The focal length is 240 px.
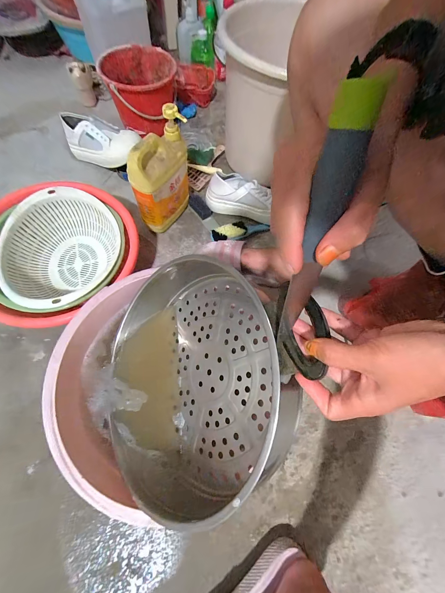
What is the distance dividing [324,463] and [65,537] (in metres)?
0.47

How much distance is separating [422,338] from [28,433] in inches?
24.46

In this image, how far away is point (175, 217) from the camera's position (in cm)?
63.9

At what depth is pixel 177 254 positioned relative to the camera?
2.051 feet

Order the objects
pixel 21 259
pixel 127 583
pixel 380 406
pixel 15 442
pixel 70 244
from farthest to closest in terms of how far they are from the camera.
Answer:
1. pixel 70 244
2. pixel 21 259
3. pixel 15 442
4. pixel 127 583
5. pixel 380 406

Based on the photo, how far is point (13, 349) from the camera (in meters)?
0.52

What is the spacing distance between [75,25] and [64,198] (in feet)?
2.33

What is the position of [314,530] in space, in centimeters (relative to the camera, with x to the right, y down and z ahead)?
(16.0, 40.8, 42.8)

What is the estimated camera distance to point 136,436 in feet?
1.29

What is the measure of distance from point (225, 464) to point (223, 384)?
0.10m

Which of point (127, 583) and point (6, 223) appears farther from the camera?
point (6, 223)

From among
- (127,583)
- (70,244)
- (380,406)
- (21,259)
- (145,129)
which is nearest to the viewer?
(380,406)

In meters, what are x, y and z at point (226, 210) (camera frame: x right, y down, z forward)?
(0.010, -0.233, 0.666)

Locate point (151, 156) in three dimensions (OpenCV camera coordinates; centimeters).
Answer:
(-13.7, -27.2, 47.4)

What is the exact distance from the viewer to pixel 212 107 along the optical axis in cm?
88.1

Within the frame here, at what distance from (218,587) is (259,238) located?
2.271 ft

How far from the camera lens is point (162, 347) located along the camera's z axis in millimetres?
466

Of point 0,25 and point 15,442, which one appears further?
point 0,25

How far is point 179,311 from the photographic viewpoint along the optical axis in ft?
1.55

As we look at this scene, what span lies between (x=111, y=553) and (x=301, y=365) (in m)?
0.48

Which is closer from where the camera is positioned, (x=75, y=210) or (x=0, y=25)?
(x=75, y=210)

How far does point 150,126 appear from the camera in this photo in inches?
28.26

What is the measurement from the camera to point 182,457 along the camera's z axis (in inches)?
15.05
